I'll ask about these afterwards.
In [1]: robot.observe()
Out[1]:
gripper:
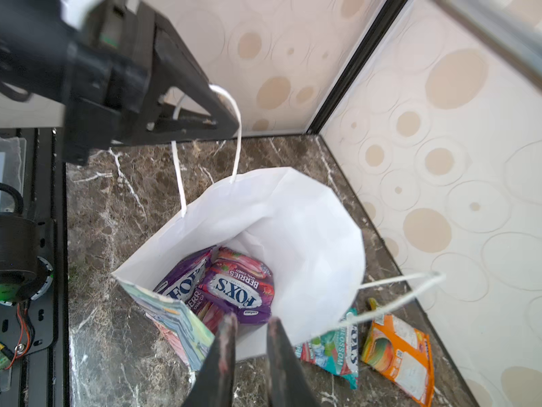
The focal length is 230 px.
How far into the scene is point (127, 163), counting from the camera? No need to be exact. About 19 inches from the camera.
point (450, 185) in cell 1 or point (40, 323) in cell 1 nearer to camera Should be point (40, 323) in cell 1.
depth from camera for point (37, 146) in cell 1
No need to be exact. It's roughly 17 inches from the lens.
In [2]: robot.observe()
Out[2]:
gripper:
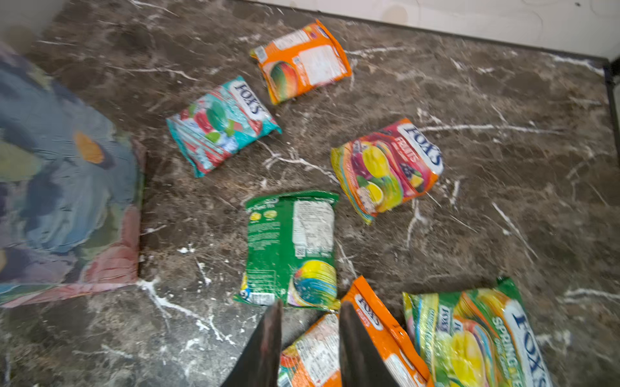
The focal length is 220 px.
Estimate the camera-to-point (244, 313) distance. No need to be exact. It's roughly 11 inches from the lens.
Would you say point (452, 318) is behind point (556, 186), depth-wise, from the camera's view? no
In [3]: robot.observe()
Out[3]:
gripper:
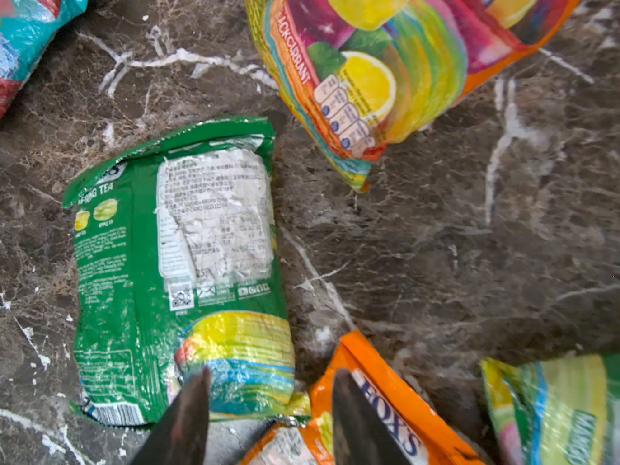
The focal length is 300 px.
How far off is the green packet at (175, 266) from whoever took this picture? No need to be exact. Approximately 5 inches.
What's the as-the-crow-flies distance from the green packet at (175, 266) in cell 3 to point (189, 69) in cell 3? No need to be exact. ~5 inches
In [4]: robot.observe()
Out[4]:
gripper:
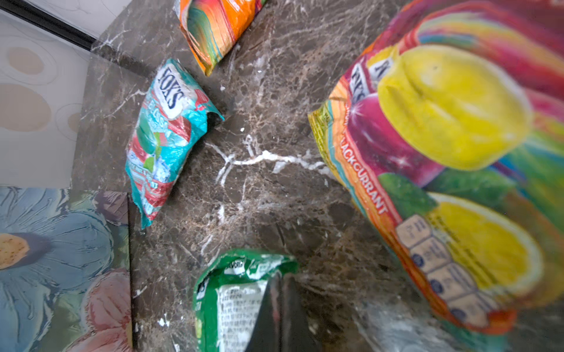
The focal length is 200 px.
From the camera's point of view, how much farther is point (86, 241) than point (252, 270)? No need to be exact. About 5 inches further away.
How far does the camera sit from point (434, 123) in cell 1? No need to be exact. It's 22 inches away.
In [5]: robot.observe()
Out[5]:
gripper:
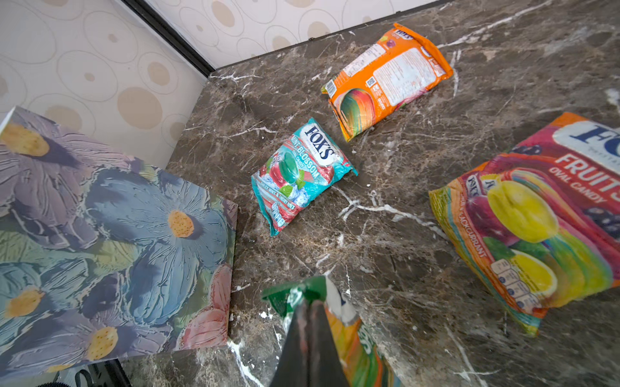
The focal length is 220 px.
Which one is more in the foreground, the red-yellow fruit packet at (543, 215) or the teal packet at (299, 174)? The red-yellow fruit packet is nearer the lens.
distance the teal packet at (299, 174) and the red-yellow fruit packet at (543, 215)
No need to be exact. Estimated: 10 inches.
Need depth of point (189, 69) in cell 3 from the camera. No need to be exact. 7 inches.
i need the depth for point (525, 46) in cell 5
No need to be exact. Depth: 10 inches.
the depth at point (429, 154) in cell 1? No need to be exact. Depth: 22 inches.
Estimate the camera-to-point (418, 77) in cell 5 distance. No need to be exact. About 11 inches.
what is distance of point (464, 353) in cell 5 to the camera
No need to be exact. Depth: 7 inches.
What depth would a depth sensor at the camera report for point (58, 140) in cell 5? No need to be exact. The camera is 8 inches from point (58, 140) in cell 5.
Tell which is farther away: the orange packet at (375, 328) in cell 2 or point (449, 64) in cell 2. Looks like point (449, 64) in cell 2.
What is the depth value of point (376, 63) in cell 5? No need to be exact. I'd estimate 12 inches.
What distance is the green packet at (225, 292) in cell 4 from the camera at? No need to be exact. It's 4 inches away.
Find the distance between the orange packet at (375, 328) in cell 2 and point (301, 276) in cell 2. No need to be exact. The distance is about 4 inches.
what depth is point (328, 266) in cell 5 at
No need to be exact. 11 inches, roughly.
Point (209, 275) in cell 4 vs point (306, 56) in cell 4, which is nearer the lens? Point (209, 275) in cell 4.
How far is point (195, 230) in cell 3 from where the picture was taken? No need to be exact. About 6 inches from the camera.
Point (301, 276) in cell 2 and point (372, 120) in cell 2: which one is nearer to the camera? Point (301, 276) in cell 2 is nearer the lens.
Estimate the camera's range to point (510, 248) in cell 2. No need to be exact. About 12 inches.
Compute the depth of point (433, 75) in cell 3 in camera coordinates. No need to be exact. About 5 inches.
